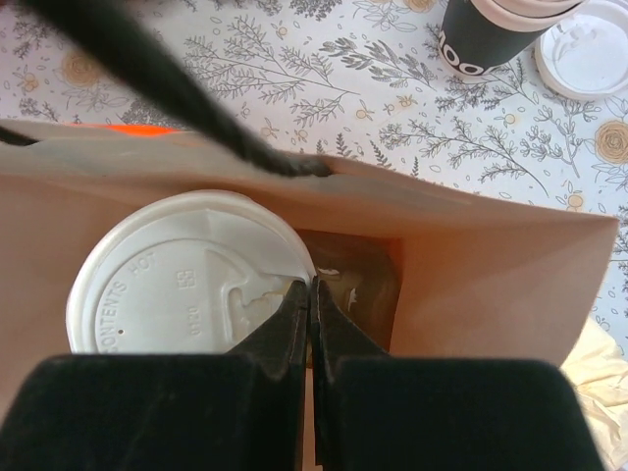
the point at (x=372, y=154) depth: 348 mm
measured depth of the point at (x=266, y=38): 356 mm
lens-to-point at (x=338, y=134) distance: 350 mm
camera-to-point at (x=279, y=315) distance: 105 mm
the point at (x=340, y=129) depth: 350 mm
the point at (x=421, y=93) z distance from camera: 350 mm
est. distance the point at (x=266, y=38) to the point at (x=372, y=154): 147 mm
